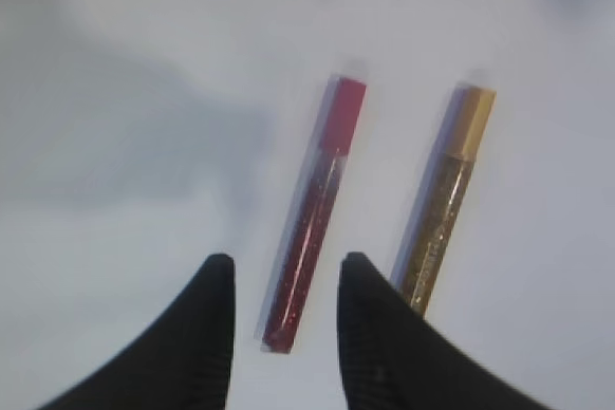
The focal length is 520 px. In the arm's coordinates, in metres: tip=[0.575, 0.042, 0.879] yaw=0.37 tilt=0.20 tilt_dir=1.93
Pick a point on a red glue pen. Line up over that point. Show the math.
Red glue pen: at (314, 213)
Going straight down, the gripper lands at: (283, 181)
Offset right in the picture ~ 0.014 m
Offset up in the picture ~ -0.012 m
Picture right, in the arm's axes = (cos(yaw), sin(yaw)) = (cos(0.37), sin(0.37)) = (0.932, 0.362)
Picture up, in the arm's axes = (-sin(yaw), cos(yaw)) = (-0.362, 0.932)
Move = offset right * picture right + offset up * picture up = 0.014 * (0.932, 0.362) + (-0.012) * (-0.362, 0.932) = (0.017, -0.006) m
Goal = tip + move = (0.575, 0.042) + (0.017, -0.006) = (0.592, 0.036) m
Distance to move = sqrt(0.017**2 + (-0.006)**2) = 0.018 m
Lined up already (within 0.02 m)? 0.018 < 0.02, so yes
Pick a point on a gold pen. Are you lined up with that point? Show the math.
Gold pen: at (446, 196)
Going straight down, the gripper lands at: (283, 181)
Offset right in the picture ~ 0.069 m
Offset up in the picture ~ -0.003 m
Picture right, in the arm's axes = (cos(yaw), sin(yaw)) = (cos(0.37), sin(0.37)) = (0.932, 0.362)
Picture up, in the arm's axes = (-sin(yaw), cos(yaw)) = (-0.362, 0.932)
Move = offset right * picture right + offset up * picture up = 0.069 * (0.932, 0.362) + (-0.003) * (-0.362, 0.932) = (0.065, 0.022) m
Goal = tip + move = (0.575, 0.042) + (0.065, 0.022) = (0.640, 0.064) m
Distance to move = sqrt(0.065**2 + 0.022**2) = 0.069 m
Lined up (within 0.02 m)? 0.069 >= 0.02, so no
